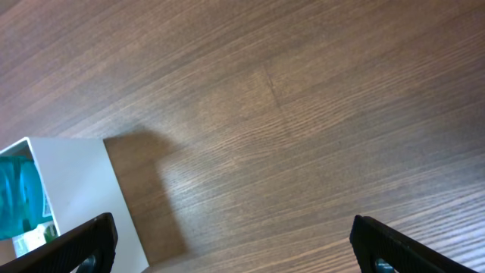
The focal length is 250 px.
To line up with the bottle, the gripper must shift left.
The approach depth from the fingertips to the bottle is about 4.3 inches.
